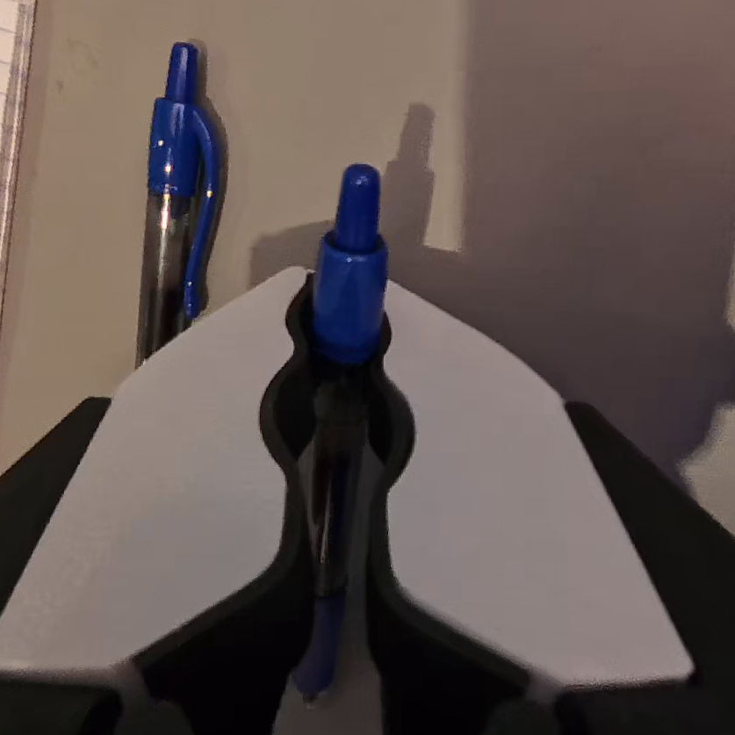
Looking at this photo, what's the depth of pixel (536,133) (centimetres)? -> 12.7
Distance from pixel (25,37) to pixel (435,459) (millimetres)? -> 133
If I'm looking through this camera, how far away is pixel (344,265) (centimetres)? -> 10.0
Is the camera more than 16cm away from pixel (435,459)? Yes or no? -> no
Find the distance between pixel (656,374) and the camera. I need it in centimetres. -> 13.5
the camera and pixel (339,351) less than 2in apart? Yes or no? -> no
